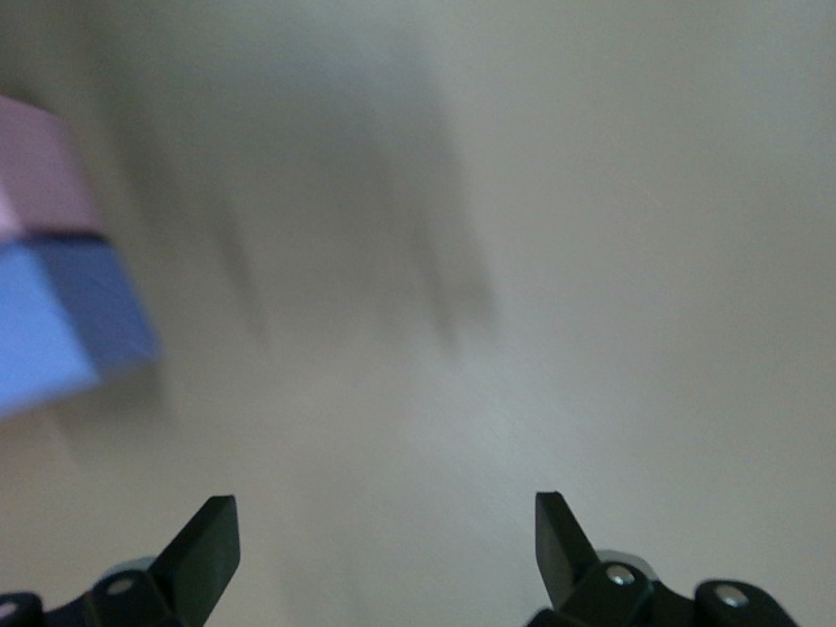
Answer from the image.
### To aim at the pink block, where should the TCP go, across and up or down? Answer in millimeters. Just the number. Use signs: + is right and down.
-153, -108

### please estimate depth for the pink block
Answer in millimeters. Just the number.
219

